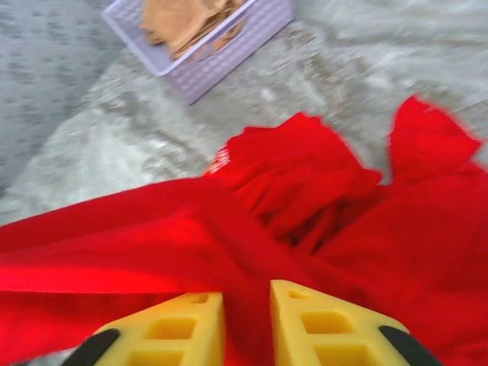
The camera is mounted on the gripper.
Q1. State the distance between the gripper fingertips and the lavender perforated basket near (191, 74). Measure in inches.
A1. 16.8 inches.

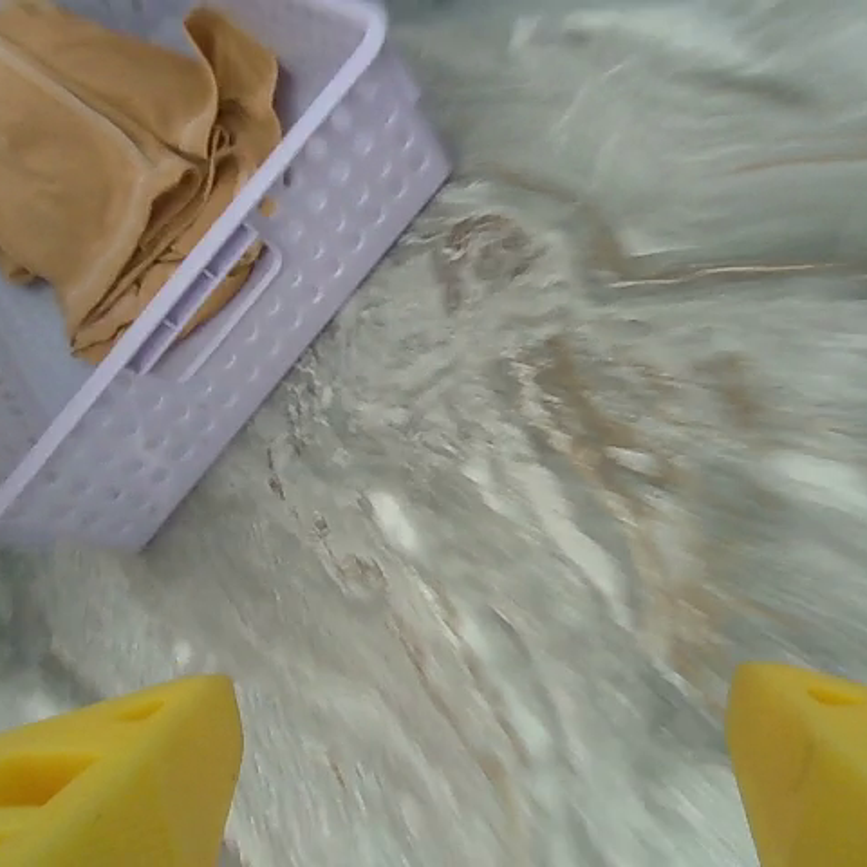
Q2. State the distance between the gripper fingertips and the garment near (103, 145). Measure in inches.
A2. 15.4 inches.

